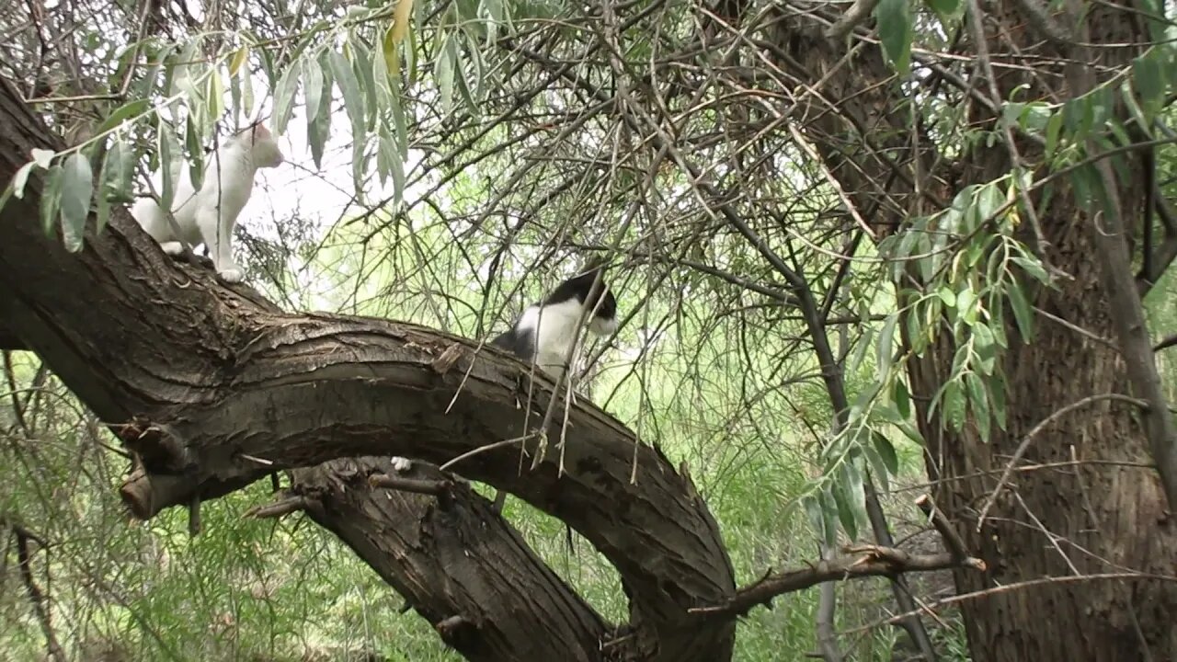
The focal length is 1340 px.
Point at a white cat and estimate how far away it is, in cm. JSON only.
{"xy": [211, 198], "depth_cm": 218.4}
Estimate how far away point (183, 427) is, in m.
1.72
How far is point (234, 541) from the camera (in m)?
2.42
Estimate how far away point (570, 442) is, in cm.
205.0
